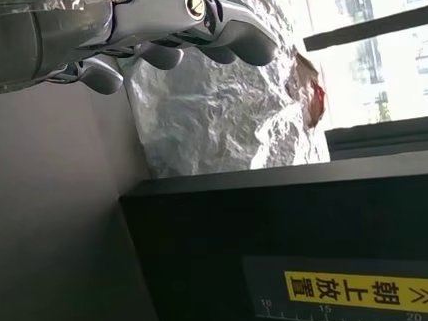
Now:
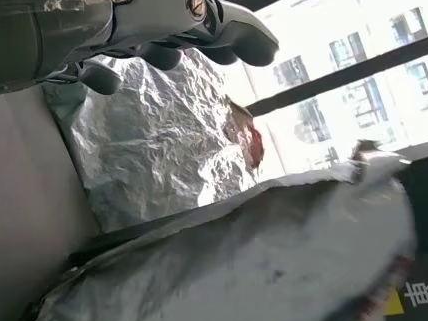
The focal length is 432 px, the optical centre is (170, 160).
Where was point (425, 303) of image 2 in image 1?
out of view
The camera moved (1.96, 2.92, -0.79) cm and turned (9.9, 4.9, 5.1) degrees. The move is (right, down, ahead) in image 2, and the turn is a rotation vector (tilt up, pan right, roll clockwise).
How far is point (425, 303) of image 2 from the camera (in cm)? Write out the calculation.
Same point in image 1: out of view, so can't triangulate
Estimated depth ≈ 24.0 cm
